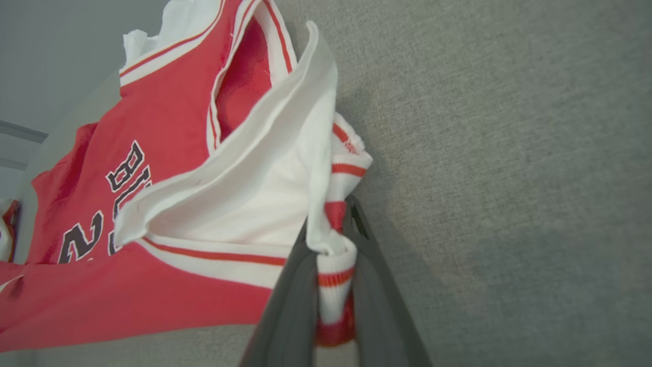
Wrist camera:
How far does the camera sit from the surface at <491, 318>?
94 millimetres
The surface at <445, 337> or the surface at <185, 101>, farther from camera?
the surface at <185, 101>
Of the two, the surface at <443, 212> and the surface at <265, 57>, which is closest to the camera?
the surface at <443, 212>
Is the surface at <592, 163> in front of the surface at <100, 151>, as seen from the camera?
yes
